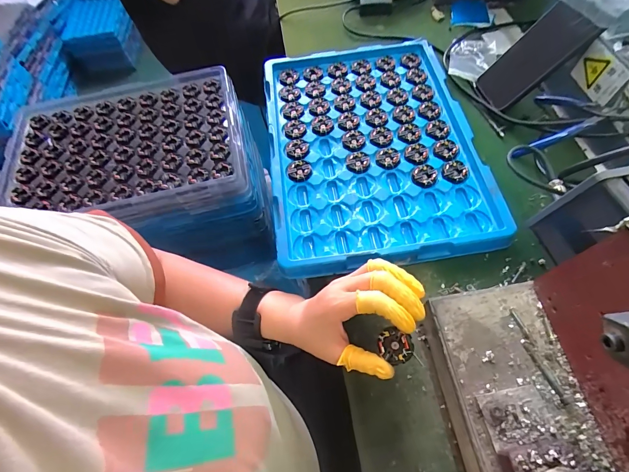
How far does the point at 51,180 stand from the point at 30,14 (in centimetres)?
219.5

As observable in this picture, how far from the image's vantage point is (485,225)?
1.248 ft

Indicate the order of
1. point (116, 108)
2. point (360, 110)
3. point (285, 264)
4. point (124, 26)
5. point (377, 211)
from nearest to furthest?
point (285, 264) → point (377, 211) → point (360, 110) → point (116, 108) → point (124, 26)

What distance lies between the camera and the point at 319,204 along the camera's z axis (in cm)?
41.7

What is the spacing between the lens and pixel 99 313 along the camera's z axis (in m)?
0.225

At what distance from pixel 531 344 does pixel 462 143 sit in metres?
0.273

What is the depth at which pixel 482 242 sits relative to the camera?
1.197ft

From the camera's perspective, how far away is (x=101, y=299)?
0.229 m

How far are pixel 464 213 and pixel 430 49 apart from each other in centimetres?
31.4

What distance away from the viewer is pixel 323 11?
0.649 meters

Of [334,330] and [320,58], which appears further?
[320,58]

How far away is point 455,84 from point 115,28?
2.394 m

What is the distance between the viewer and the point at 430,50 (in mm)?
541

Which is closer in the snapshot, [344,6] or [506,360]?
[506,360]

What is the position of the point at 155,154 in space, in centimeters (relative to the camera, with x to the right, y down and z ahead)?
(-25.7, -13.1, 54.4)

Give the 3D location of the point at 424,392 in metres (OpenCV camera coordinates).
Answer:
(0.107, 0.152, 0.311)

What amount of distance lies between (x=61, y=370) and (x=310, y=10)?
70.0 cm

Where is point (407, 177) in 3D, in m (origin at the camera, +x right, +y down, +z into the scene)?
(0.121, -0.076, 0.426)

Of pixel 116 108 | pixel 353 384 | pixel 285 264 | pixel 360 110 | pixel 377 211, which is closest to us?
pixel 353 384

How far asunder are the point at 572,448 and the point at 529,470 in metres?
0.036

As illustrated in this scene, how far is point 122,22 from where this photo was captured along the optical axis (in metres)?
2.088

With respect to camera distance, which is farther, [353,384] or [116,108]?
[116,108]

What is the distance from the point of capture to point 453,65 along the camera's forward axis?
0.532 meters
